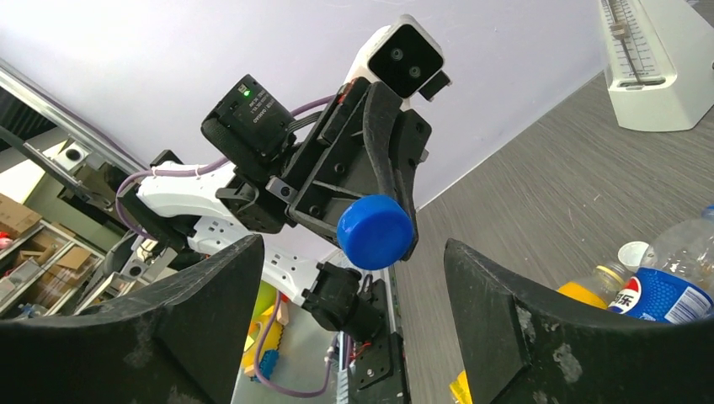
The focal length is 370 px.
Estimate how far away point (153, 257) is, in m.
0.638
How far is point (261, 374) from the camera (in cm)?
71.6
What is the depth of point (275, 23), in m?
0.649
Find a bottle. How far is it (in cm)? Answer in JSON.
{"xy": [665, 295], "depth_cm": 29.4}
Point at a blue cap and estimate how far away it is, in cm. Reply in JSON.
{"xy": [375, 229], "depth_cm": 14.1}
